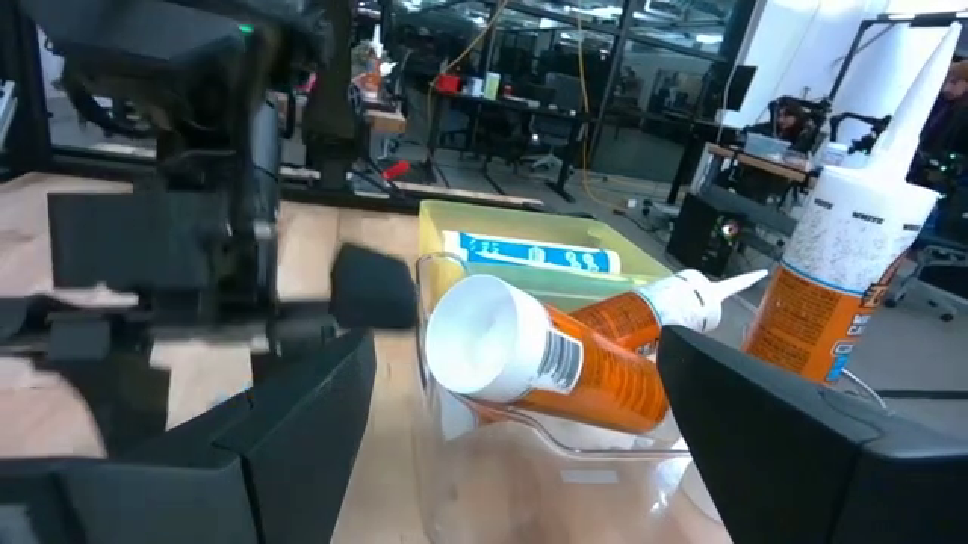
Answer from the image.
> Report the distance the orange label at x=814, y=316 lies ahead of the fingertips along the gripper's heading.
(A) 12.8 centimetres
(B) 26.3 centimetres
A
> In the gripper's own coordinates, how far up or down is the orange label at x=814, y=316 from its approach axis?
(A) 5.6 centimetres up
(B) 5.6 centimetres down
B
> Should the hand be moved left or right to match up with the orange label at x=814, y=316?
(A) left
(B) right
B
